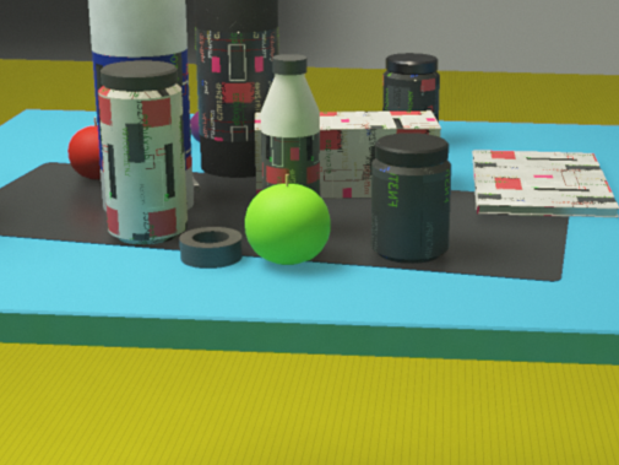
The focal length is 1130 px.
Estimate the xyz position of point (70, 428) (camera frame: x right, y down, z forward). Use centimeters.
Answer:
(-46.7, 38.5, 225.8)

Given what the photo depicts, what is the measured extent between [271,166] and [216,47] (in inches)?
8.68

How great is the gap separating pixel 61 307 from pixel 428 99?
1.845 feet

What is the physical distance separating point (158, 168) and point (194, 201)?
14.5 cm

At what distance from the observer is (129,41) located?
1.035 m

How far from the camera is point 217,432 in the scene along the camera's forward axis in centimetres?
223.2

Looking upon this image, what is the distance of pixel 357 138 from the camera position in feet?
3.690

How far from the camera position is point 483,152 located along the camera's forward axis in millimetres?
1271

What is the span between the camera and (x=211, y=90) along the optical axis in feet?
3.917

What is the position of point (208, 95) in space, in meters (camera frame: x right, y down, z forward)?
(-0.105, -0.145, 1.198)

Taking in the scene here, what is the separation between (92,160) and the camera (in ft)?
3.877

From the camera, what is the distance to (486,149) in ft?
4.355

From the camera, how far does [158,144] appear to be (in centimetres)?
99.0

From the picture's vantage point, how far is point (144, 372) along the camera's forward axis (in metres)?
2.486

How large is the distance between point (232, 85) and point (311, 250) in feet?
0.987

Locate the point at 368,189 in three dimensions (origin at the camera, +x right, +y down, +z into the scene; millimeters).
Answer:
(60, -44, 1143)
